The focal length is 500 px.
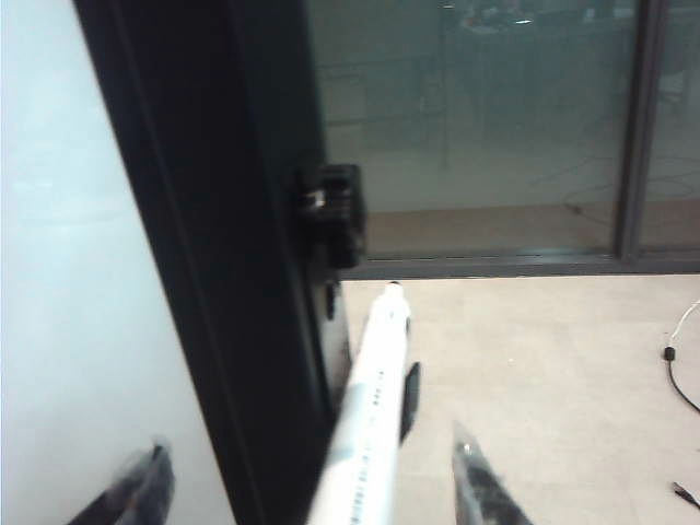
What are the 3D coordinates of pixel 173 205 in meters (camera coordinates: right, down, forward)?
(-0.034, -0.011, 0.094)

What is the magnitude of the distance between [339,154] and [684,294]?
48.68 inches

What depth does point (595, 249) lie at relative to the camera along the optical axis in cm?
178.5

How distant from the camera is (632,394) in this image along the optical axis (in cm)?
126.6

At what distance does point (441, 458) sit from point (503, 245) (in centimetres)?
91.2

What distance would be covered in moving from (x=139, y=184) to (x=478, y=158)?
1676 mm

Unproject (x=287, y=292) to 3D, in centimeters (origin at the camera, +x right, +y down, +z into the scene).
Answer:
(-1.3, 0.6, 9.6)

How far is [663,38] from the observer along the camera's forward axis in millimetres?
1434

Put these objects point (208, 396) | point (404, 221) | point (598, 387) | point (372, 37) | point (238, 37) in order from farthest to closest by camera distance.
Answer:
point (404, 221) > point (372, 37) > point (598, 387) > point (208, 396) > point (238, 37)

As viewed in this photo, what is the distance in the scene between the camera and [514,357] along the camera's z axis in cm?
144.4

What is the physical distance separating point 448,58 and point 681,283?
109.6cm

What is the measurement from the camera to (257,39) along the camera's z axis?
0.08 metres

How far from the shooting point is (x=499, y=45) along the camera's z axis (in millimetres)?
1512

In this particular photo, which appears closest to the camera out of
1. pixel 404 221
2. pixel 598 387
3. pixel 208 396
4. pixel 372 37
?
pixel 208 396

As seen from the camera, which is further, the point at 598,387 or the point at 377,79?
the point at 377,79

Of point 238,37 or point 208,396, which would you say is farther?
point 208,396

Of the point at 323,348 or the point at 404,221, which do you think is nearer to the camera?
the point at 323,348

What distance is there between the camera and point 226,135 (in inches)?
3.27

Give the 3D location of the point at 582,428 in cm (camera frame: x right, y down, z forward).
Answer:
(53.4, 39.5, 118.2)

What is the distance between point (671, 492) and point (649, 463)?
0.257ft

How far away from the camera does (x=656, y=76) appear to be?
1474 mm

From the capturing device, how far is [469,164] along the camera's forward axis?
1695 mm

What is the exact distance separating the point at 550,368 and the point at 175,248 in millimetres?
1438
